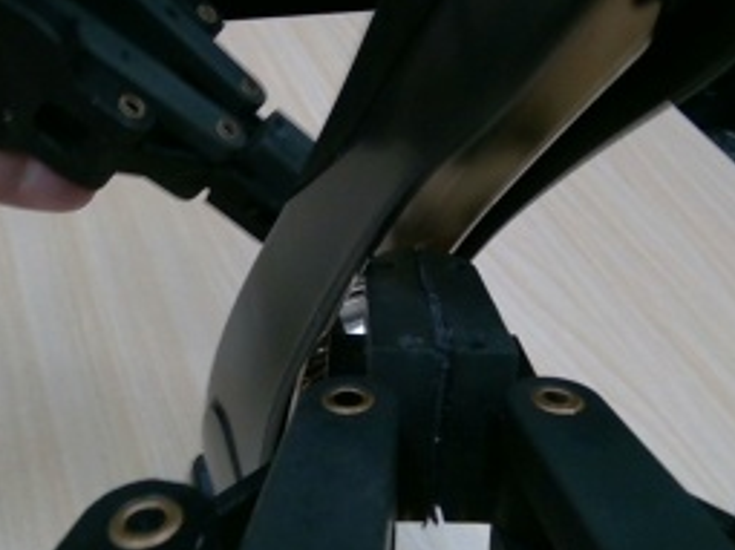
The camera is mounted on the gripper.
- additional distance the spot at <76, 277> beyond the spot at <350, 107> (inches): 8.2
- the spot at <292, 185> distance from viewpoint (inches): 5.7
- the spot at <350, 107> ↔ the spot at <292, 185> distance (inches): 2.6
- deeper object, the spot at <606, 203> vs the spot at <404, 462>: spot at <606, 203>
